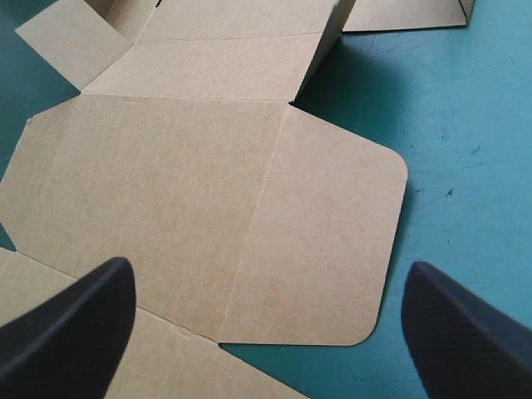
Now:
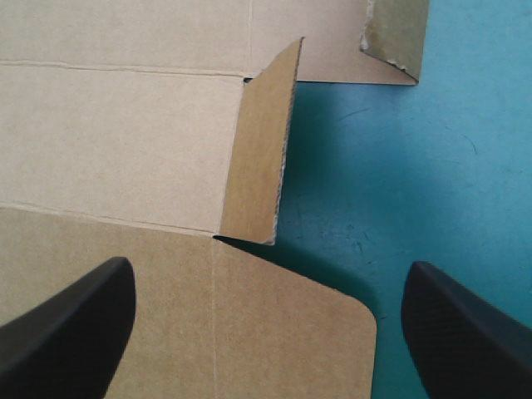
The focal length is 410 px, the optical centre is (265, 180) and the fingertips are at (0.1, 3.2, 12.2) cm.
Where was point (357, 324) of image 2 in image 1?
[389, 170]
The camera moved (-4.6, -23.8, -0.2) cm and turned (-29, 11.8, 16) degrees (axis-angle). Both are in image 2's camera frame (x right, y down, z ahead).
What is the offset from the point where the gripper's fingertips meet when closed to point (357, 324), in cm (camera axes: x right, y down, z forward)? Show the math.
Match in image 1: (389, 170)
Lens distortion: small
Without the rotation = (389, 170) rotated by (29, -11.8, -16) degrees = (273, -82)
Disparity in y = -82 − 324 = -406 px
Pixels from centre = -82 − 180 = -262 px
Depth = (focal length × move down − pixels from centre × move ahead) / disparity = (410 × (-23.8) − (-262) × (-0.2)) / (-406) = (-9758 − 52.4) / (-406) = -9810.4 / (-406) = 24.2 cm
Right of the camera = (x − centre x) × depth / focal length = (357 − 265) × 24.2 / 410 = 5.4 cm
Down from the camera = (y − centre y) × depth / focal length = (324 − 180) × 24.2 / 410 = 8.5 cm
Offset = (right, down, depth) − fingertips = (5.4, 8.5, 24.2) − (0.1, 3.2, 12.2) = (5.3, 5.3, 12.0) cm
Between the fingers? no
